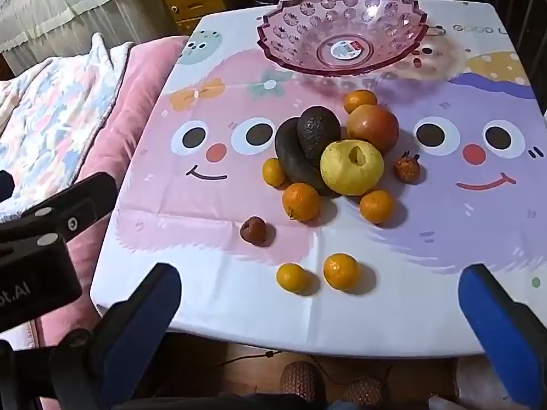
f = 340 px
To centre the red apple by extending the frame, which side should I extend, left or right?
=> right
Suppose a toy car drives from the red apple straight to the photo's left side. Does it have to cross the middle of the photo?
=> yes
